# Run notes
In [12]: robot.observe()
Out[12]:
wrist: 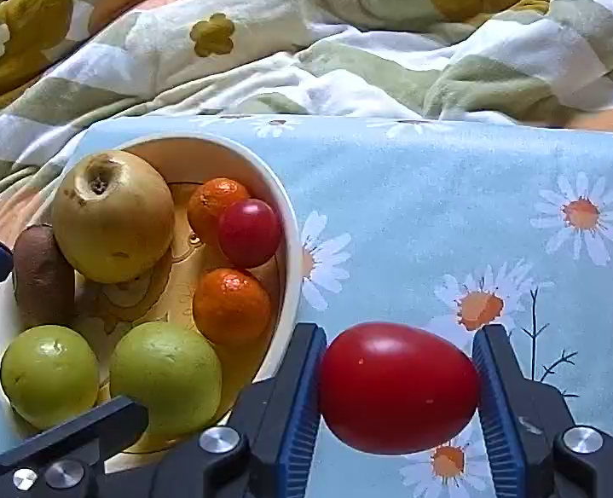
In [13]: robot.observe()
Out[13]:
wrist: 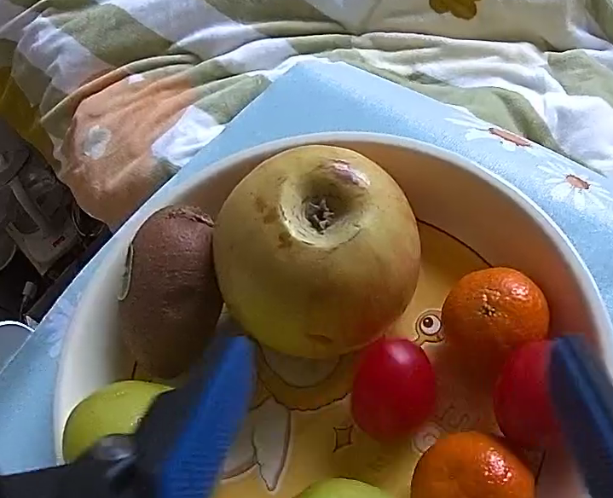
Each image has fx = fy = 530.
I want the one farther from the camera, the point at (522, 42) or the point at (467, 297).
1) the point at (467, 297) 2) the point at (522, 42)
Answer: 2)
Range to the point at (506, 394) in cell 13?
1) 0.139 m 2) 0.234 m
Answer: 1)
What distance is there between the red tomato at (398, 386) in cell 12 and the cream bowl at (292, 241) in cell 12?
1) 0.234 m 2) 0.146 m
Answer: 2)
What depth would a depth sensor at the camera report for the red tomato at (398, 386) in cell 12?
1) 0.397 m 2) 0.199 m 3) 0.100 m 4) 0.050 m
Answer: 3)
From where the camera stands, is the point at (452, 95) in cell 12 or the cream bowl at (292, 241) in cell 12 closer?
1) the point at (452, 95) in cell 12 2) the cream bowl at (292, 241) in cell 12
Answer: 2)
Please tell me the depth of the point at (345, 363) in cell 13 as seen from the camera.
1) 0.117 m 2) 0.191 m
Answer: 2)
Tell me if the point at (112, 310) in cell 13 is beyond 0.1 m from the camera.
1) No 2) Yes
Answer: 2)
